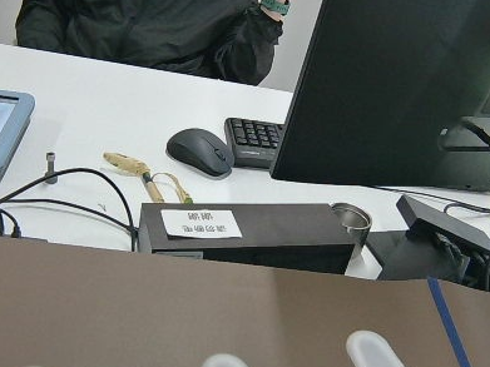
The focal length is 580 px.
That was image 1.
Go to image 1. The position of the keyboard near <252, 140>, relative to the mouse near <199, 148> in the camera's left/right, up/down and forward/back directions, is 0.076 m right, 0.016 m up and 0.073 m forward.
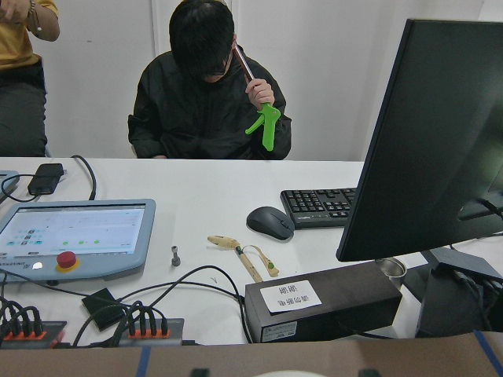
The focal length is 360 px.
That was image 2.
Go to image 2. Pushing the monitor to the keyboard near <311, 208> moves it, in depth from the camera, farther
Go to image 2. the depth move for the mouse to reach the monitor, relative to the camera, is closer
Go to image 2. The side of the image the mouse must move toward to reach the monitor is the right.
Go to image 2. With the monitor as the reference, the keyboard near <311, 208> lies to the left in the picture.
